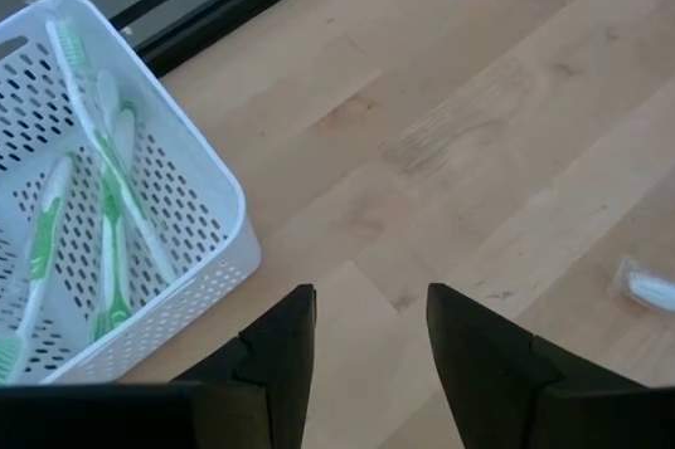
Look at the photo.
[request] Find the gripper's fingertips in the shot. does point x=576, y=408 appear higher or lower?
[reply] lower
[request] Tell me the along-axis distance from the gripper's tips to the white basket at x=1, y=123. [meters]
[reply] about 0.171 meters
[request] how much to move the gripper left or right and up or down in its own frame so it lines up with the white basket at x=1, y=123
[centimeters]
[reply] left by 22.4 centimeters; up by 2.9 centimeters
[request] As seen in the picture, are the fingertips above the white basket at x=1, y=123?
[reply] no
